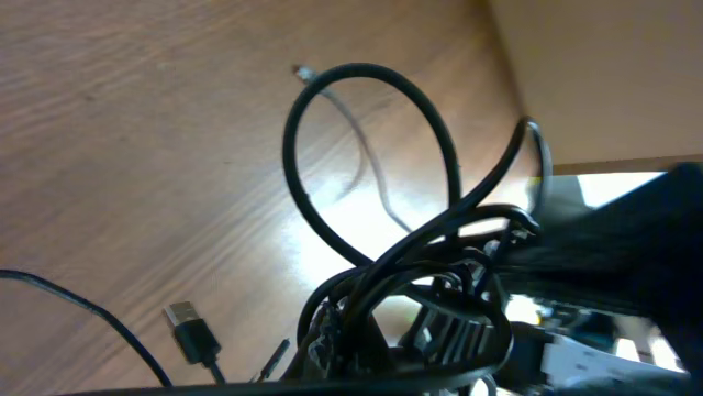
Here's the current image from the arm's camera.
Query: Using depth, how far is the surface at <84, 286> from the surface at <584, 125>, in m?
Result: 0.895
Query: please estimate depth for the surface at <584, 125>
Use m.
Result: 0.768
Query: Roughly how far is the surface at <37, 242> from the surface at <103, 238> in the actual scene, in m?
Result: 0.039
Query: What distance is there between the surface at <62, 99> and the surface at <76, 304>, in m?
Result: 0.152
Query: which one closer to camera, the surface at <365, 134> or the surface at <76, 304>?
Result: surface at <76, 304>
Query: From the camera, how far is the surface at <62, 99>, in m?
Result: 0.262
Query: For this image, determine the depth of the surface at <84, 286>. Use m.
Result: 0.266
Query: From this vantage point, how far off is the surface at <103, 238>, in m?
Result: 0.275
